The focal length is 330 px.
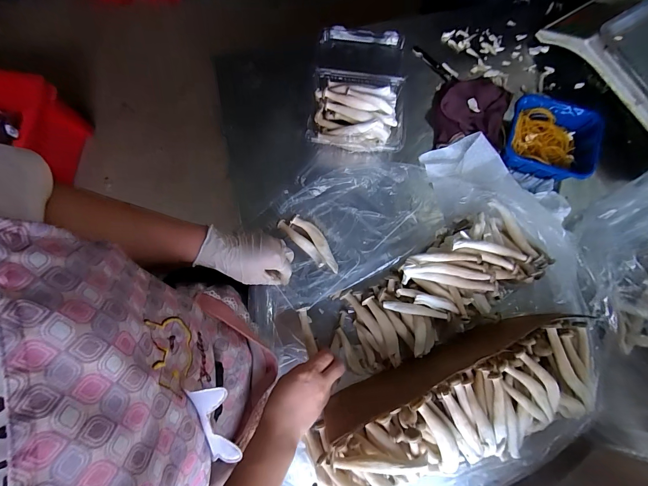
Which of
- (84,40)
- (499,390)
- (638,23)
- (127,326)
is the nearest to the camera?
(127,326)

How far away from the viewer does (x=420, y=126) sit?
58.6 centimetres

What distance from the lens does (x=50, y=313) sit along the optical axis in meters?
0.181

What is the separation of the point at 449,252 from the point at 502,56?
1.353ft

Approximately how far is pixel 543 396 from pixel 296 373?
312mm

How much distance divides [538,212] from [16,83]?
1.604m

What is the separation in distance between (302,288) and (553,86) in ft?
1.914

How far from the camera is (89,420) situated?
18.3cm

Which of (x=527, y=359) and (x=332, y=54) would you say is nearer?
(x=527, y=359)

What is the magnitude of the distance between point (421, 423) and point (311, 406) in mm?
148

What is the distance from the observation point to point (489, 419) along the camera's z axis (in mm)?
415

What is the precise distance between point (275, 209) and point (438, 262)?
273mm

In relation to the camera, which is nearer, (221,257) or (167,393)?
(167,393)

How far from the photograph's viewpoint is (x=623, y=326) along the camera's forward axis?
489mm

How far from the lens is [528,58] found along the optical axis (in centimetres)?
60.6

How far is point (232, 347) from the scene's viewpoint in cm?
41.1

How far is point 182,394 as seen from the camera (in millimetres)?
260

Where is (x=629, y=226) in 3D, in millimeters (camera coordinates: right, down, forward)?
(489, -26, 521)

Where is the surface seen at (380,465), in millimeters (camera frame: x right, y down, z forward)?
(72, 282, 413)

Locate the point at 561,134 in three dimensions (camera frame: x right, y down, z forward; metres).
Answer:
(0.399, -0.182, 0.548)

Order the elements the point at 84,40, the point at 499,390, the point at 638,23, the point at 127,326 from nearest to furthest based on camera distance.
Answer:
the point at 127,326
the point at 499,390
the point at 638,23
the point at 84,40

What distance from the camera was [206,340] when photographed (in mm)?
334

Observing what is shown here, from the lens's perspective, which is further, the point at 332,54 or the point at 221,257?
the point at 332,54
